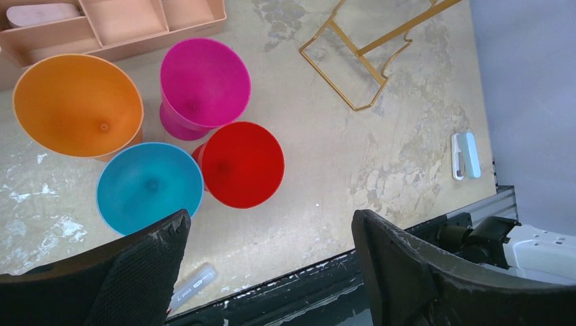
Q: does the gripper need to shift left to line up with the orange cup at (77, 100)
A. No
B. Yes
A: B. Yes
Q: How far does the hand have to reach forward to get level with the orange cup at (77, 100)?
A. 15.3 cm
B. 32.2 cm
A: A. 15.3 cm
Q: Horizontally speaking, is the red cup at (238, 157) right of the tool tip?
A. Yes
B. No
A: B. No
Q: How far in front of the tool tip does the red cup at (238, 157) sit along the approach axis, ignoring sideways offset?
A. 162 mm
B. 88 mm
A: A. 162 mm
